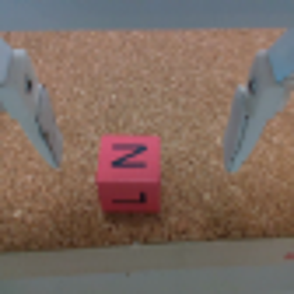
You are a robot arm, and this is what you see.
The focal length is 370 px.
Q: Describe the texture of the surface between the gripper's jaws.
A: Speckled brown, like cork
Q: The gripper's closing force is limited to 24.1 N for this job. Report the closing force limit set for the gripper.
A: The closing force limit is 24.1 N.
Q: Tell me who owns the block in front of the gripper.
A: I can't tell from the photo who owns the block.
Q: For the pink cube at column 127, row 176, is its width over 0.079 meters? (yes/no)
A: no
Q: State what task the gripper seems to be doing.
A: The open gripper seems to be lining up to pick up a small block.
